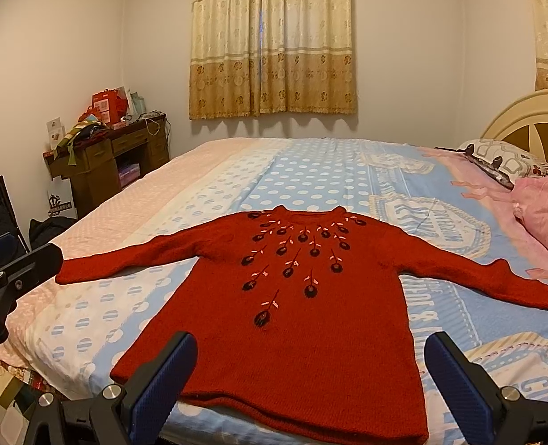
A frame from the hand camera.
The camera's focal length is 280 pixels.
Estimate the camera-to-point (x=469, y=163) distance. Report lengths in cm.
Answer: About 109.8 cm.
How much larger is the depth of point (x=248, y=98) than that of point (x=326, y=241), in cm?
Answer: About 170.3 cm.
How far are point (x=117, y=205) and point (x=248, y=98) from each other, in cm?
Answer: About 177.6 cm.
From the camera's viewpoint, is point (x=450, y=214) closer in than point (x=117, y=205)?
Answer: Yes.
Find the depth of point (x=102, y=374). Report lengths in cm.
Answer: About 26.6 cm.
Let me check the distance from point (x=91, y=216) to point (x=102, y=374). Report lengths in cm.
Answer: About 68.2 cm.
